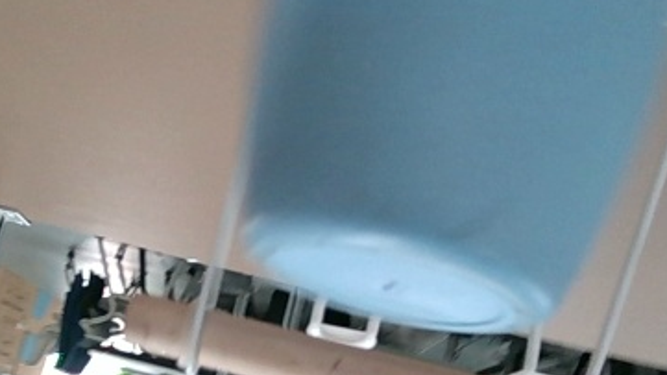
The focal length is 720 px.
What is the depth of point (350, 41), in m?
0.103
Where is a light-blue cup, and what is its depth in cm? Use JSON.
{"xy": [468, 65], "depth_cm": 9.5}
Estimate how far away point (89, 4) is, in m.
0.374
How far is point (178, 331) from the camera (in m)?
0.170
